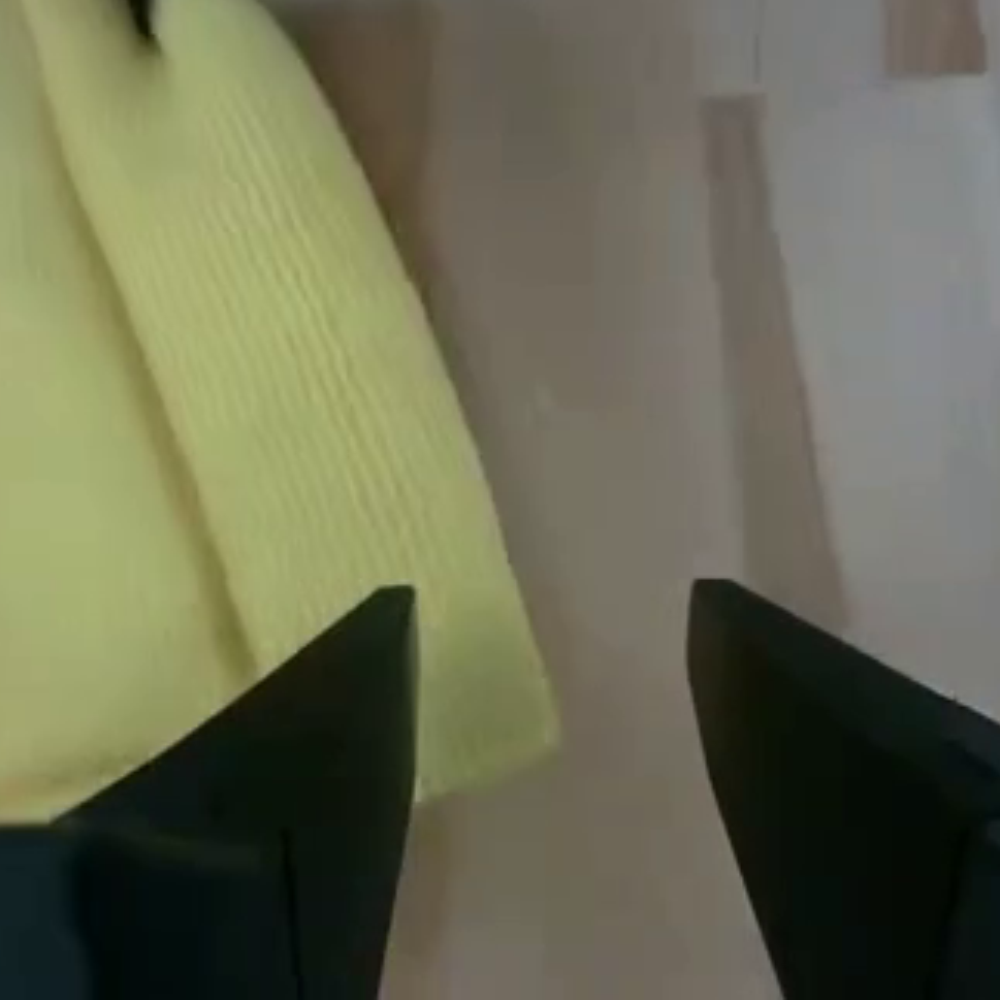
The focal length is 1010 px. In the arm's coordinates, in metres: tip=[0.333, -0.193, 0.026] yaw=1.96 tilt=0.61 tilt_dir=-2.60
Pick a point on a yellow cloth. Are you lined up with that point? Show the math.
Yellow cloth: at (147, 459)
Where the gripper would land if lowered vertically: (553, 646)
Error right in the image ≈ -0.060 m
Error up in the image ≈ 0.028 m
Image right, in the arm's axes = (cos(yaw), sin(yaw)) = (cos(1.96), sin(1.96)) = (-0.379, 0.925)
Image up, in the arm's axes = (-sin(yaw), cos(yaw)) = (-0.925, -0.379)
Move = error right × image right + error up × image up = -0.060 × (-0.379, 0.925) + 0.028 × (-0.925, -0.379) = (-0.003, -0.066) m
Goal = tip + move = (0.333, -0.193) + (-0.003, -0.066) = (0.330, -0.259) m
Distance to move = √((-0.003)² + (-0.066)²) = 0.066 m
Lined up (within 0.02 m)? 0.066 ≥ 0.02, so no
